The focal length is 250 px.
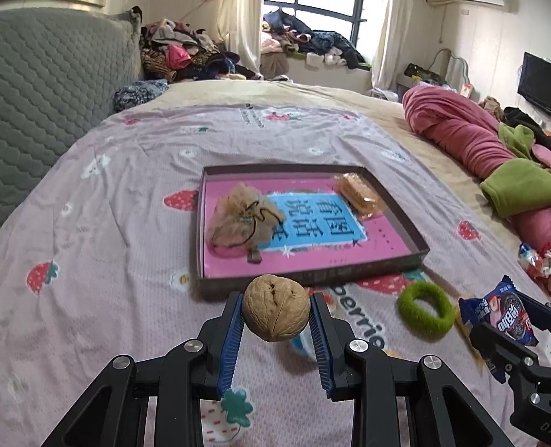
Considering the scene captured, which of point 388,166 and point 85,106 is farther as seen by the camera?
point 85,106

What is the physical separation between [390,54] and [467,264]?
299.0 centimetres

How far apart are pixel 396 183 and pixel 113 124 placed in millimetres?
797

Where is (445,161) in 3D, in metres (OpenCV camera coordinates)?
(0.570, -0.217, 0.671)

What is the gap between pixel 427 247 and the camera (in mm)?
298

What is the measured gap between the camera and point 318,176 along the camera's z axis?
0.448 metres

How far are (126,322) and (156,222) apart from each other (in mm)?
159

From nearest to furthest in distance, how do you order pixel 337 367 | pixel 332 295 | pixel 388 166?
1. pixel 337 367
2. pixel 332 295
3. pixel 388 166

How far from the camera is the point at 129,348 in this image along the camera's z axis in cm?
18.1

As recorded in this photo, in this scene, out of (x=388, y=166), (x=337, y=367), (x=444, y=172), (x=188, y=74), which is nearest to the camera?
(x=337, y=367)

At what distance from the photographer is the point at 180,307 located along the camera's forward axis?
23.3 cm

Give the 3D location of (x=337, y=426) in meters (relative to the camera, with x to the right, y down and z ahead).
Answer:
(0.052, 0.168, 0.148)

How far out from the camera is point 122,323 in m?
0.201

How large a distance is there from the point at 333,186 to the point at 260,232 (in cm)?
19.9

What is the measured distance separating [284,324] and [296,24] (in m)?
3.277

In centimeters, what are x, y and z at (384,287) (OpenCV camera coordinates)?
(13.5, 7.8, 27.8)

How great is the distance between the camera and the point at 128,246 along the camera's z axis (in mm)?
280

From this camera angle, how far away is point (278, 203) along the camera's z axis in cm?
38.1

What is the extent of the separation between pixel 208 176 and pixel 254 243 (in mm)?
173

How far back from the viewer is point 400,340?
0.215m

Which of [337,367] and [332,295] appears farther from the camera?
[332,295]

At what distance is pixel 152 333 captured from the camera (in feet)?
0.659

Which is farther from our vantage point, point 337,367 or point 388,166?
point 388,166
